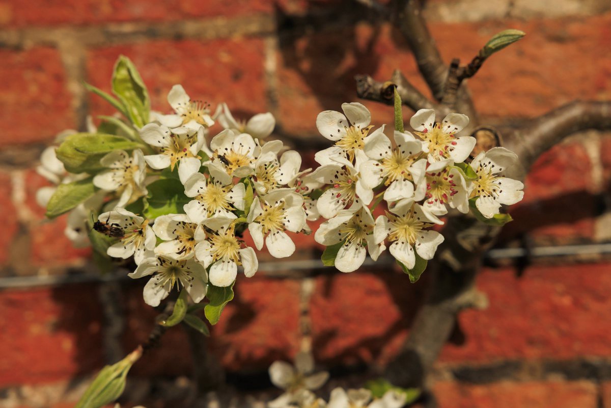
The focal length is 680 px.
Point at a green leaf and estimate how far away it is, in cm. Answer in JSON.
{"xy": [90, 150], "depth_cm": 29.9}
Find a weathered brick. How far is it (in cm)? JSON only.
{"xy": [190, 71], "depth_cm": 42.0}
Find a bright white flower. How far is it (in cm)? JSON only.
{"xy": [171, 278], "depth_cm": 29.1}
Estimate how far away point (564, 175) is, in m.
0.425
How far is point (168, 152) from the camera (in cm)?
29.2
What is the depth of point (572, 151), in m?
0.423
